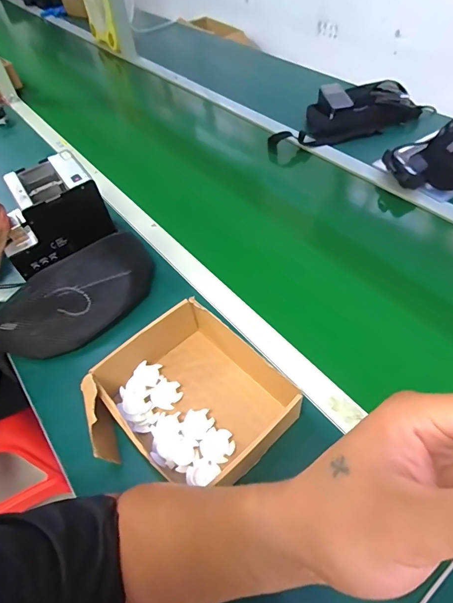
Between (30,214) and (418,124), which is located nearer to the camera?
(30,214)

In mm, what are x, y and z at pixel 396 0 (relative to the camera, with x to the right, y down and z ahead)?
(808, -1431, 1837)

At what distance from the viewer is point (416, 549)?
0.14 metres

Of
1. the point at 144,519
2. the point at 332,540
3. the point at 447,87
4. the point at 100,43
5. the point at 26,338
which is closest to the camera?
the point at 332,540

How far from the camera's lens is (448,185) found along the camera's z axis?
2.503 ft

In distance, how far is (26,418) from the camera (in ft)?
2.79

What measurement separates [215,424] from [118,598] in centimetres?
21.6

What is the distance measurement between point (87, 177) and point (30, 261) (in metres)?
0.17

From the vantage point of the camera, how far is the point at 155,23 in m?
1.46

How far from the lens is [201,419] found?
19.27 inches

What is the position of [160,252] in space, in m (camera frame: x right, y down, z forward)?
(-0.120, -0.090, 0.703)

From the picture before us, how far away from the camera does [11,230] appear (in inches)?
24.74

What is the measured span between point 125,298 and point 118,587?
397 millimetres

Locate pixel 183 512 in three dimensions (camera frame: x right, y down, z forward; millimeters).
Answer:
(-33, 158, 289)

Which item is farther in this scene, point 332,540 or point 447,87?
point 447,87

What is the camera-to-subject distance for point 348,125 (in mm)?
909

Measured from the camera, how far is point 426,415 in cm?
17.1

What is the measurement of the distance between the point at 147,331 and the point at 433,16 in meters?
2.15

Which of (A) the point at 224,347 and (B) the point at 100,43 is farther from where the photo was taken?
(B) the point at 100,43

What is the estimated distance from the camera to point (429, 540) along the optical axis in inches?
5.52

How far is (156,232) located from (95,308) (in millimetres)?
219

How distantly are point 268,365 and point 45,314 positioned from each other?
0.35 m

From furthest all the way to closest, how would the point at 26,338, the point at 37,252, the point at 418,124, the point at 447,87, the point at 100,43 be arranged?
1. the point at 447,87
2. the point at 100,43
3. the point at 418,124
4. the point at 37,252
5. the point at 26,338
